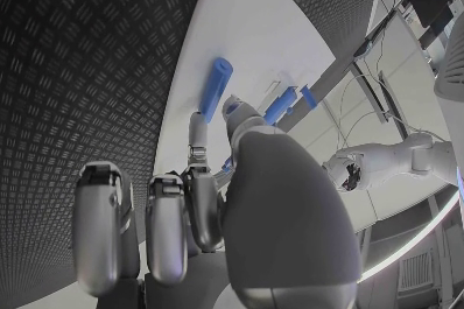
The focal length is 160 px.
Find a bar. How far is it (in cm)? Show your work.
Position in the image: (215, 89)
Opposite edges: (202, 113), (226, 61)
Apparent size = sqrt((226 - 202)^2 + (113 - 61)^2) = 57 px
True size ≈ 4.0 cm
Distance = focal length * true size / apparent size = 160 * 4.0 / 57 = 11.2 cm
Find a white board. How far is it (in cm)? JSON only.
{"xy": [241, 5], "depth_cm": 7.7}
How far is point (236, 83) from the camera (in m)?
0.145
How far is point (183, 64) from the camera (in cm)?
9.0
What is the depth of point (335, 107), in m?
1.321
